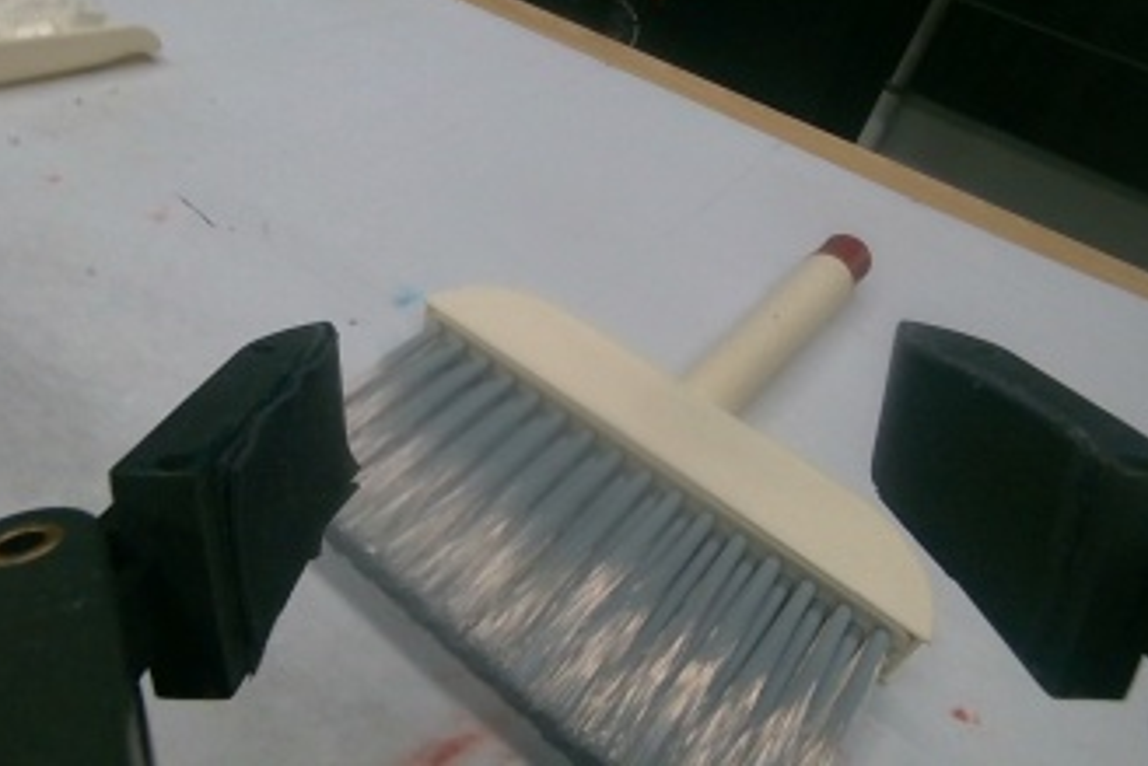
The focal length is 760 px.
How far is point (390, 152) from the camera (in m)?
0.338
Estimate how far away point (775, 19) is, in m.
1.701
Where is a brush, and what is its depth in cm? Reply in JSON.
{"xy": [652, 505], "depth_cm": 20.0}
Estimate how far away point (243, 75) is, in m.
0.366
